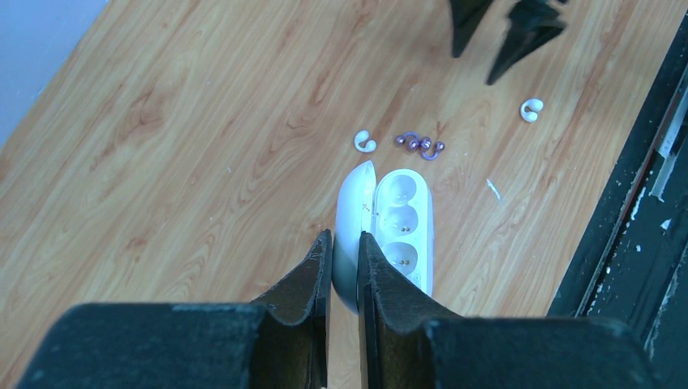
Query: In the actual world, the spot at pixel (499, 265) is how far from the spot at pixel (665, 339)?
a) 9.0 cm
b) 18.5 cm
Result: b)
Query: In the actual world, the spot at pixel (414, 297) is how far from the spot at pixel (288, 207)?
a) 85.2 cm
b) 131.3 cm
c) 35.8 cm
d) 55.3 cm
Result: c)
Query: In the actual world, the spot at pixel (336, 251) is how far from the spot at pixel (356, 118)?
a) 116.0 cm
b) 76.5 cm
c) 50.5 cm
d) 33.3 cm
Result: d)
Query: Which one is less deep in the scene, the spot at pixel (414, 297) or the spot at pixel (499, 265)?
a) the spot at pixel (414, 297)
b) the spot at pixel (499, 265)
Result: a)
